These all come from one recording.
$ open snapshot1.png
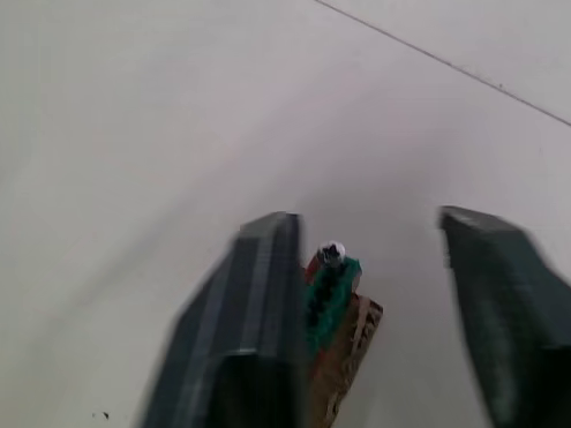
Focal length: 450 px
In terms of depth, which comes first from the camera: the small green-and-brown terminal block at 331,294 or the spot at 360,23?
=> Of the small green-and-brown terminal block at 331,294 and the spot at 360,23, the camera is closer to the small green-and-brown terminal block at 331,294.
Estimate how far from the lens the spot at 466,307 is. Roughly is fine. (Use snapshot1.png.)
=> The spot at 466,307 lies at roughly 8 cm from the camera.
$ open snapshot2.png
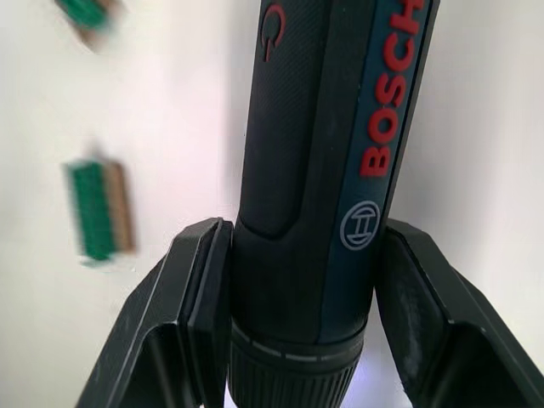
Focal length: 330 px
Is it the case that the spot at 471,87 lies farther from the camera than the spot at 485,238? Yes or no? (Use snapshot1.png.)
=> Yes.
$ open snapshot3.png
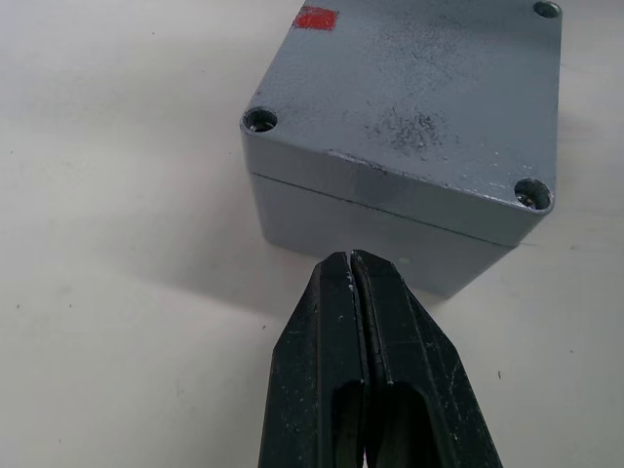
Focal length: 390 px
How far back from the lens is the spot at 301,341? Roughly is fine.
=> Measured from the camera, the spot at 301,341 is 6 cm away.
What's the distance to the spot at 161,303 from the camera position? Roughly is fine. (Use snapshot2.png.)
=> The camera's distance to the spot at 161,303 comes out to 6 cm.
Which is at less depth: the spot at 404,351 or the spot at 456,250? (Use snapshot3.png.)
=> Of the spot at 404,351 and the spot at 456,250, the camera is closer to the spot at 404,351.
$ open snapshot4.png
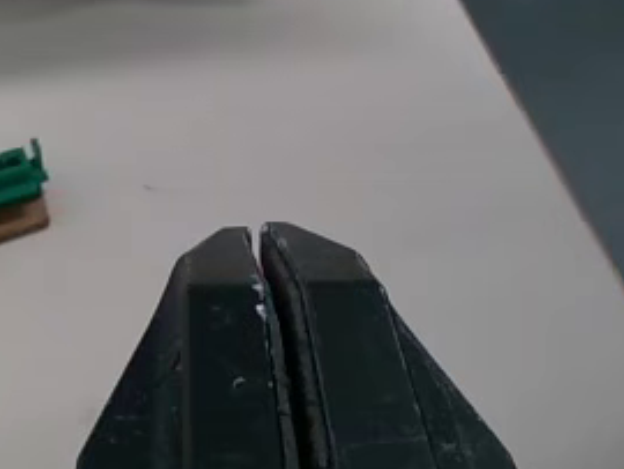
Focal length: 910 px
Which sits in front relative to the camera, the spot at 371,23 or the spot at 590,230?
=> When the spot at 371,23 and the spot at 590,230 are compared by distance to the camera, the closer is the spot at 590,230.
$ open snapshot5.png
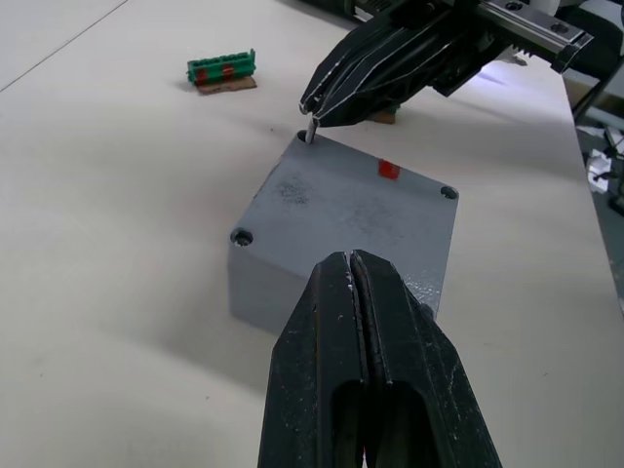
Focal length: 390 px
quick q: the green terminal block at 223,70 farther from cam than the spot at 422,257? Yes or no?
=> Yes.
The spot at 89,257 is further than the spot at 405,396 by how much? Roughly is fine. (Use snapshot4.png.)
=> Along the depth axis, the spot at 89,257 lies beyond the spot at 405,396 by 17 cm.
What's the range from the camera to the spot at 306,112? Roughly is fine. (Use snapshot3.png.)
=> The distance between the lens and the spot at 306,112 is 9 cm.
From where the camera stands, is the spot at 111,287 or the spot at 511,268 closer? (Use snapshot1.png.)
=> Of the spot at 111,287 and the spot at 511,268, the shallower in depth is the spot at 511,268.
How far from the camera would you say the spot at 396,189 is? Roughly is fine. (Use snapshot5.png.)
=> The depth at the spot at 396,189 is 16 cm.
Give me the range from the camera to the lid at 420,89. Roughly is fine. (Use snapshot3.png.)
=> In camera coordinates, the lid at 420,89 has a depth of 10 cm.
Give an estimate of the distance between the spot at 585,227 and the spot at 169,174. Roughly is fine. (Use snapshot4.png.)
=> In the real scene, the spot at 585,227 and the spot at 169,174 are separated by 12 cm, point to point.
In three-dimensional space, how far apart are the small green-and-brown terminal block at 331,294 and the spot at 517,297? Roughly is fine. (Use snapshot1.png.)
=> The straight-line distance between the small green-and-brown terminal block at 331,294 and the spot at 517,297 is 4 cm.
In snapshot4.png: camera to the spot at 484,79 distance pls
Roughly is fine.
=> The spot at 484,79 is at a depth of 30 cm.
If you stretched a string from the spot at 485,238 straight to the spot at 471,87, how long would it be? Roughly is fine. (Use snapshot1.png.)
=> The spot at 485,238 and the spot at 471,87 sit about 11 cm from each other.
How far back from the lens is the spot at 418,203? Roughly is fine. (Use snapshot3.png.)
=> The spot at 418,203 is at a depth of 9 cm.
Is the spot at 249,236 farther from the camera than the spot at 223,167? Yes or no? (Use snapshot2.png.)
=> No.
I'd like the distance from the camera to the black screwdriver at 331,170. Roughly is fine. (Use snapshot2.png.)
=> From the lens, the black screwdriver at 331,170 is about 7 cm away.
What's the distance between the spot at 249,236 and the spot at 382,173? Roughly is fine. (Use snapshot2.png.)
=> As the crow flies, the spot at 249,236 to the spot at 382,173 is 3 cm.
